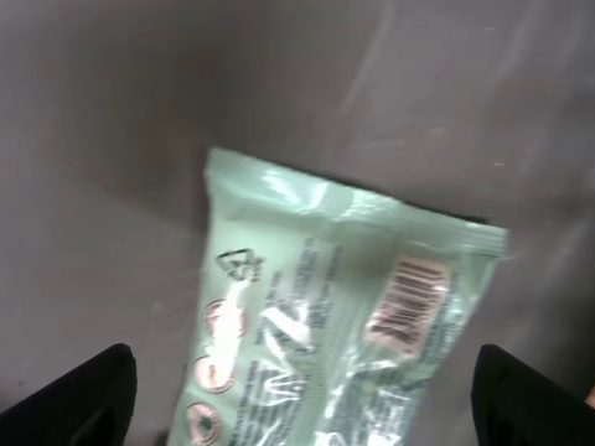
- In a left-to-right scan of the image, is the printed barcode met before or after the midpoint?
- After.
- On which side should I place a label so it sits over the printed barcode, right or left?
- Right.
